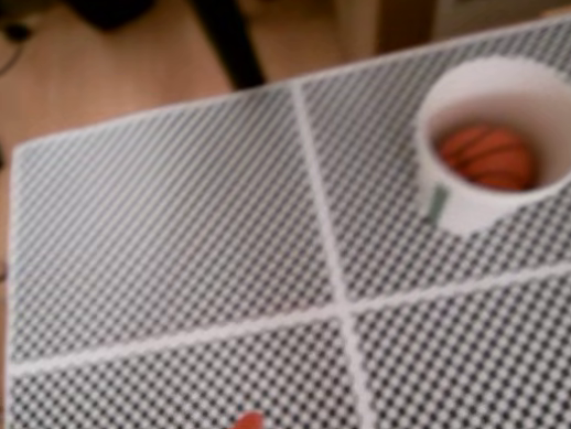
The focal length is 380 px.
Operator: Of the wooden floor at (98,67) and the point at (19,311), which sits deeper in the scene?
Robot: The wooden floor at (98,67)
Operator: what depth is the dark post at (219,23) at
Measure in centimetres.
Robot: ~30 cm
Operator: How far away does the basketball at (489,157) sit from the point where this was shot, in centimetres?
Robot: ~26 cm
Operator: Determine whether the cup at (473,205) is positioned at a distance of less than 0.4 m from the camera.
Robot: Yep
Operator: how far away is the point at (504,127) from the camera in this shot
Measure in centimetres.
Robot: ~27 cm
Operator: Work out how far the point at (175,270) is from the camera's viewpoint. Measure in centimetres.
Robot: ~31 cm
